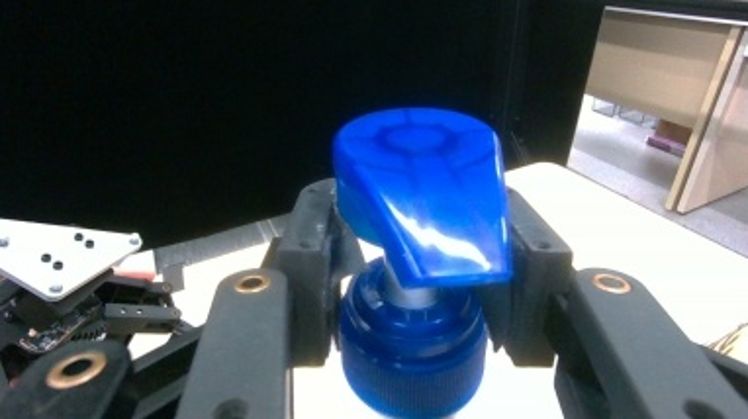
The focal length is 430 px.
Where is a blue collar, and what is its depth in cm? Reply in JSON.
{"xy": [414, 347], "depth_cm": 7.2}
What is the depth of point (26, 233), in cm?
21.1
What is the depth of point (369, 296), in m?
0.078
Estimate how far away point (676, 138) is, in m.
2.015
